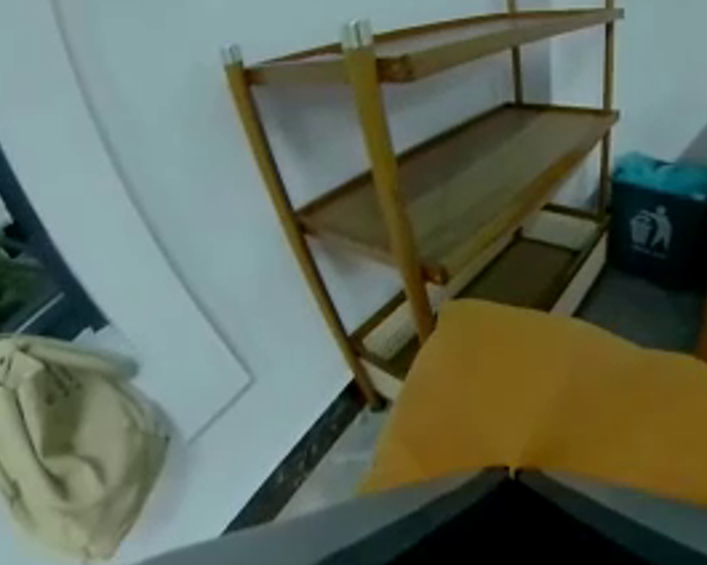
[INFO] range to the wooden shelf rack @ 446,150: 727 mm.
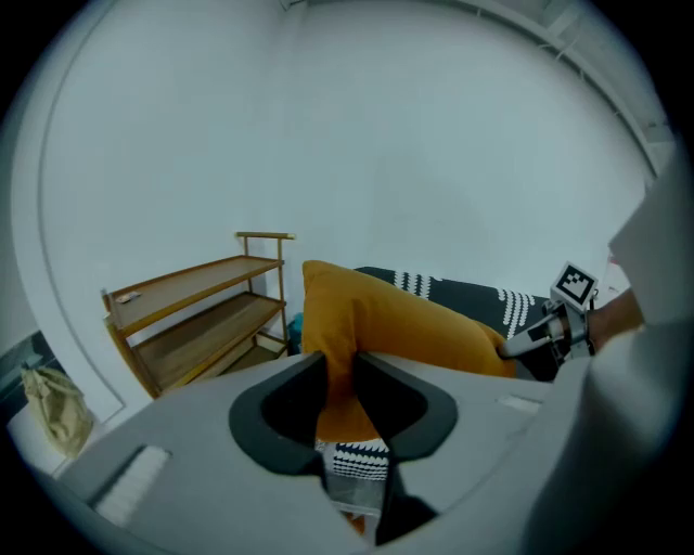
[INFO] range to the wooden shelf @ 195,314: 578 mm.
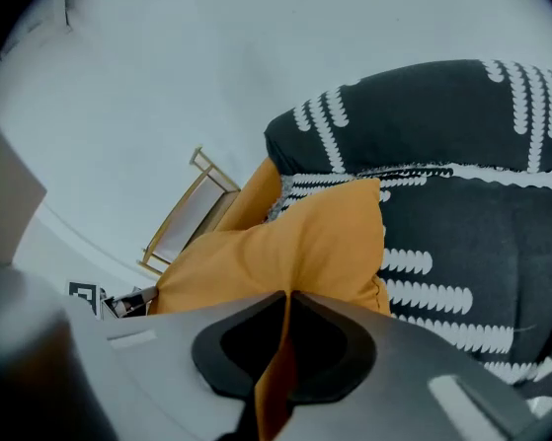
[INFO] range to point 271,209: 614 mm.
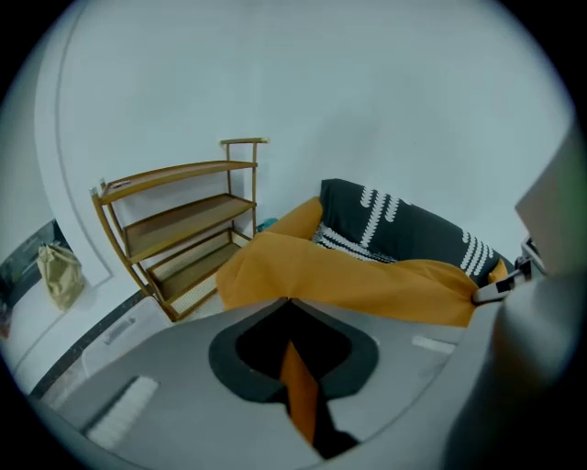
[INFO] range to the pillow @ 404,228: 548 mm.
